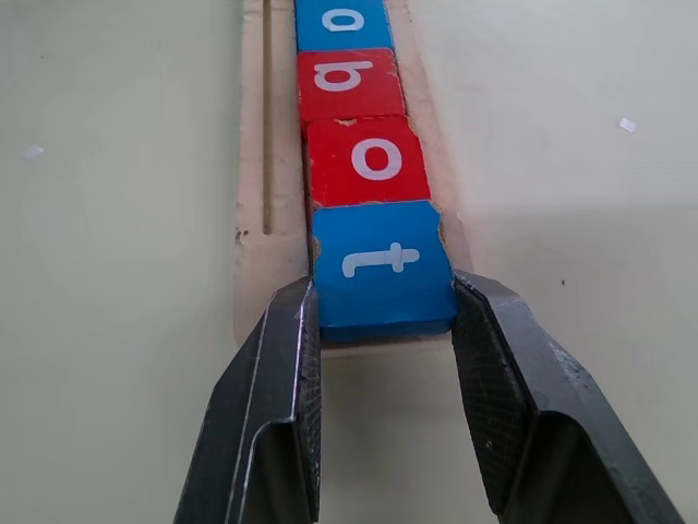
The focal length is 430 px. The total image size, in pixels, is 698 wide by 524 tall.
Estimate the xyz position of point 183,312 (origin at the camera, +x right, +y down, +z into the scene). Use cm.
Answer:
(-4.0, 1.3, 10.8)

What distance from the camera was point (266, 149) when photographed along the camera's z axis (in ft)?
0.429

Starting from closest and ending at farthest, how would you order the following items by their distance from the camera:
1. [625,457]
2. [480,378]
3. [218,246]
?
[625,457], [480,378], [218,246]

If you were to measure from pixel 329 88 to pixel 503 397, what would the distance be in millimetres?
102

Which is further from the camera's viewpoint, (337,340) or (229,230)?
(229,230)

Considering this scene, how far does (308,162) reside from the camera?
122 millimetres

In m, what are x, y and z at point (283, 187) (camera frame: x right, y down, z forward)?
(-0.017, -0.021, 0.125)

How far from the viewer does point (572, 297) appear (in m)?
0.114

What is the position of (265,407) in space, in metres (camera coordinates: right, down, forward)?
(-0.011, 0.020, 0.059)

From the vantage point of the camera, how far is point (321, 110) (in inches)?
4.94

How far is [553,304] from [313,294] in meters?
0.066

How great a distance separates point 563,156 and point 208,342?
12.0cm

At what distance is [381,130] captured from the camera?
0.122 m

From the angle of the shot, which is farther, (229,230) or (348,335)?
(229,230)

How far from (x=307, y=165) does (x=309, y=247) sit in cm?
2.5

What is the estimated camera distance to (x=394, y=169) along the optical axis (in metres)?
0.115

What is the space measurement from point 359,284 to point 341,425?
30mm

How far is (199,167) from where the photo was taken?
0.130 metres

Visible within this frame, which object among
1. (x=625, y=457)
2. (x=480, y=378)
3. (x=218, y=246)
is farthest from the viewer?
(x=218, y=246)

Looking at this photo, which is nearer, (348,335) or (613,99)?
(348,335)

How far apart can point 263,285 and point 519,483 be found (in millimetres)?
72

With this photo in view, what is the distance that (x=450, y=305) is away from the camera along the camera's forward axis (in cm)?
8.9

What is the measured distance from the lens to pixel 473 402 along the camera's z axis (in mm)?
76
